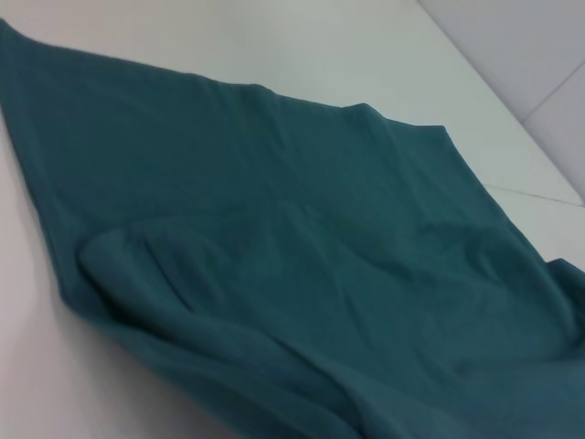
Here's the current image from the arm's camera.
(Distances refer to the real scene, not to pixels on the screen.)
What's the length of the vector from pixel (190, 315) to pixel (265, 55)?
36.7 cm

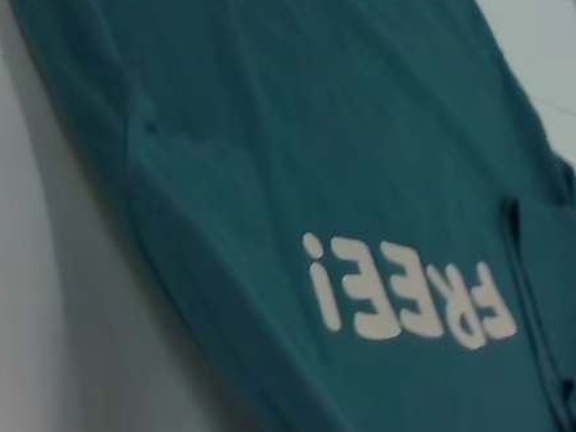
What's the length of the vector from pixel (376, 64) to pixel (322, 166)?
13.8 cm

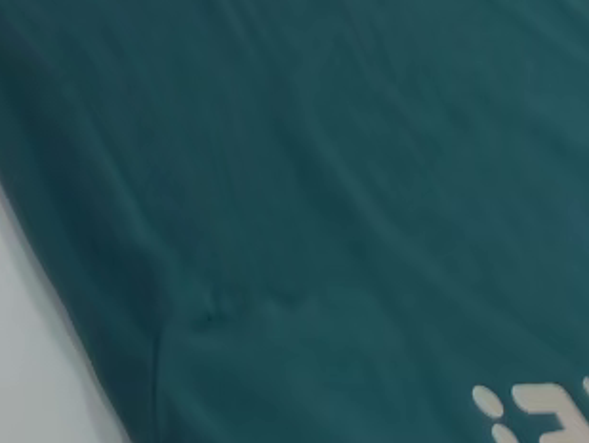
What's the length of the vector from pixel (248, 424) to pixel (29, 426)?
6.0 cm

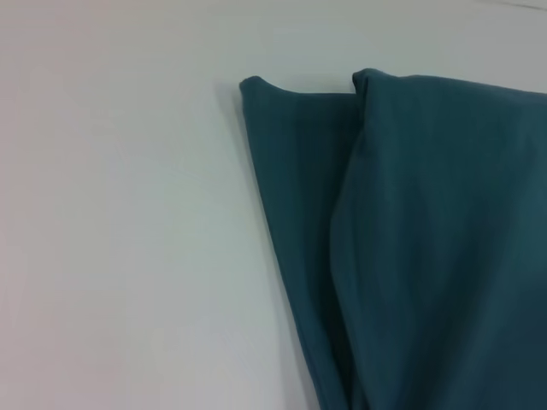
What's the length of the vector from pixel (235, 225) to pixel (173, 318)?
5.3 cm

